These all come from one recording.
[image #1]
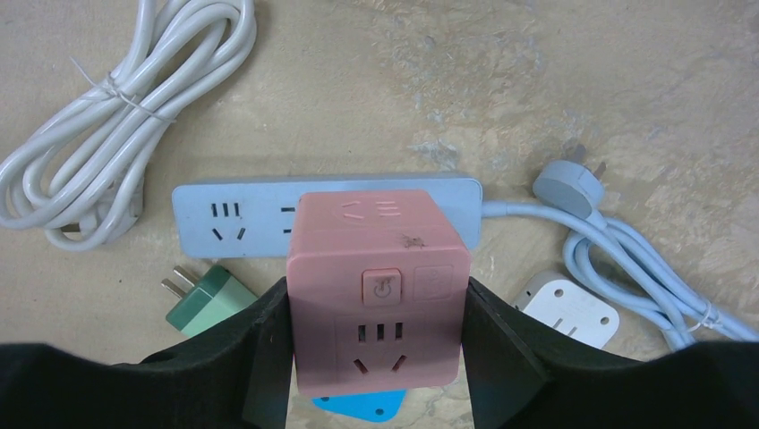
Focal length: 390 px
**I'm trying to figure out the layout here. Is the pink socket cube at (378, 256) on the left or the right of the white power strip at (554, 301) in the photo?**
Left.

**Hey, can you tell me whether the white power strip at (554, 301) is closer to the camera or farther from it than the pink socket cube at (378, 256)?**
Farther.

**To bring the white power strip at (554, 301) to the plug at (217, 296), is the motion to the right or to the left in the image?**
Left.

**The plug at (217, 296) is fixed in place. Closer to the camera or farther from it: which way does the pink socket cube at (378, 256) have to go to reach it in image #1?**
Farther.

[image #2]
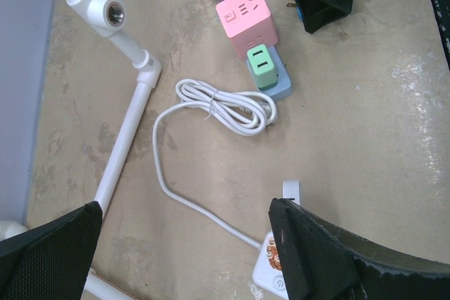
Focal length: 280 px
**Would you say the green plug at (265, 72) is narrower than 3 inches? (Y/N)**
Y.

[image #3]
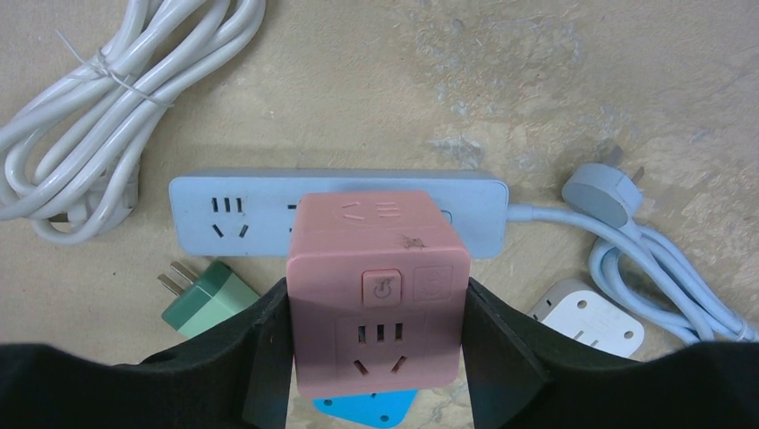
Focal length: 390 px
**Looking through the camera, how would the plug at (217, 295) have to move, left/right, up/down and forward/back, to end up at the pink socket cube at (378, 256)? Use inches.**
Right: 3.7 inches, up: 1.2 inches and back: 4.1 inches.

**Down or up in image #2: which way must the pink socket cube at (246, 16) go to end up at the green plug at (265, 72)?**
Down.

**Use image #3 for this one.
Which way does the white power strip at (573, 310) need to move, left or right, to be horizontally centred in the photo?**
Left.

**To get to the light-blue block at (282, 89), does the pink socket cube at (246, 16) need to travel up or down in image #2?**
Down.

